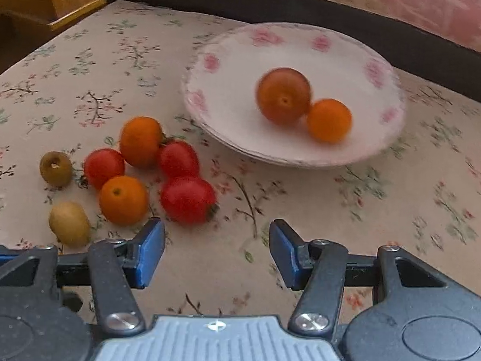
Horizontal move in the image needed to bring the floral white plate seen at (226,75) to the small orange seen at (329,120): right.
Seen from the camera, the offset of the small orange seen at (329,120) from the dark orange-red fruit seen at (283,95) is 31 millimeters to the right, 18 millimeters down and 9 millimeters back.
